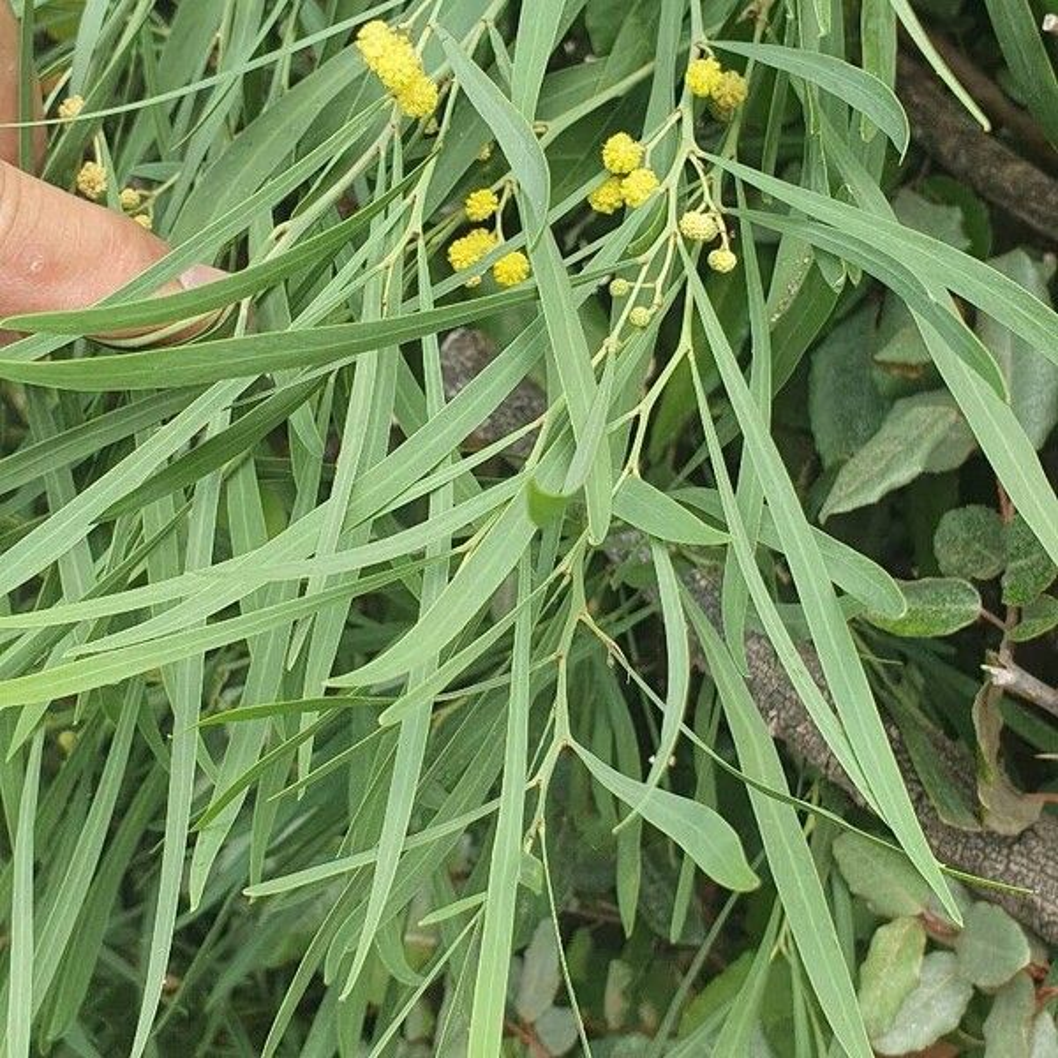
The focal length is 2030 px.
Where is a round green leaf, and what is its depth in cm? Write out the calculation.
Pixel: (928, 1007)
Opposite edges: (894, 1053), (958, 965)
Span in the image = √((958 - 894)² + (1053 - 965)²) = 109 px
Physical span ≈ 2.3 cm
Depth = focal length × physical span / span in the image = 2030 × 2.3 / 109 = 42.8 cm
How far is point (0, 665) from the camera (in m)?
0.34
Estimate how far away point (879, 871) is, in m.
0.43
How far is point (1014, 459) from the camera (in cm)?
32.3
